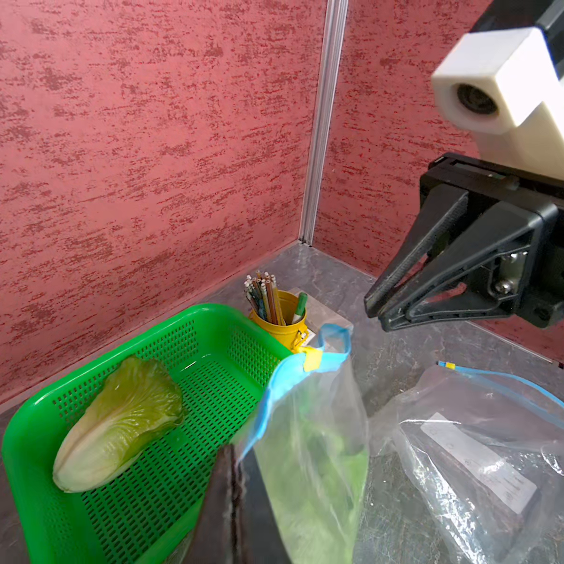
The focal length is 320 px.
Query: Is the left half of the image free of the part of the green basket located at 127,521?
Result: No.
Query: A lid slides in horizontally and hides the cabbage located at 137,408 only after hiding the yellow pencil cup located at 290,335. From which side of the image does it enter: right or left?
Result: Right.
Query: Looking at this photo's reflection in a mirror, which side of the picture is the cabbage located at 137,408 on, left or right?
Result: Right.
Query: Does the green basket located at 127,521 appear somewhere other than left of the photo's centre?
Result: No.
